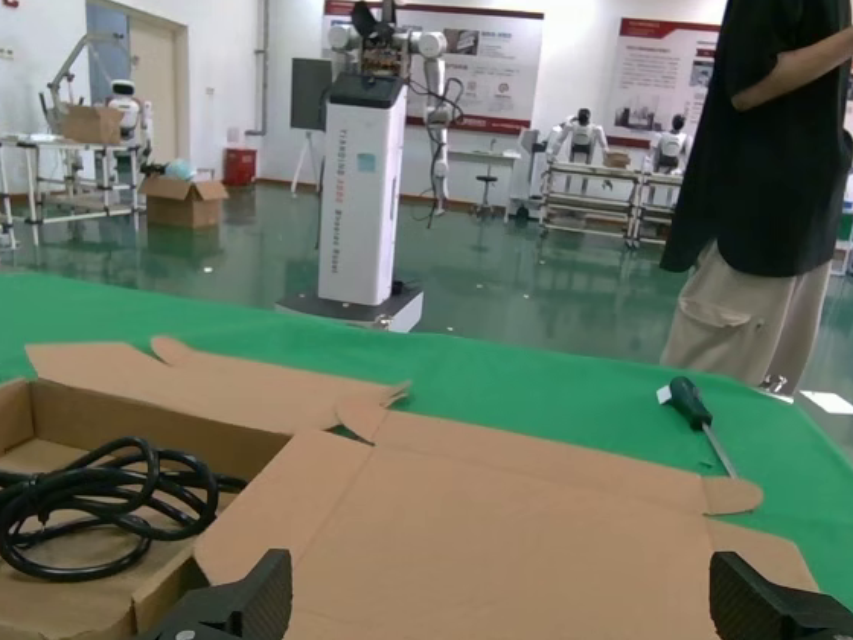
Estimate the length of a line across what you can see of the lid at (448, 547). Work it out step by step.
True size ≈ 34.7 cm
Opposite edges: (195, 547), (795, 547)
Apparent size = 795 − 195 = 600 px
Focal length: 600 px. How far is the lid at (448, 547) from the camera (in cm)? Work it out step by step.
Depth = focal length × true size / apparent size = 600 × 34.7 / 600 = 34.7 cm
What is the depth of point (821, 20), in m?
1.103
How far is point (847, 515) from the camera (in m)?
0.501
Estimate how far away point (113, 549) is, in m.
0.373
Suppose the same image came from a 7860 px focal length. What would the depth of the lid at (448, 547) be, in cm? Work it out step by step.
Depth = focal length × true size / apparent size = 7860 × 34.7 / 600 = 454.6 cm
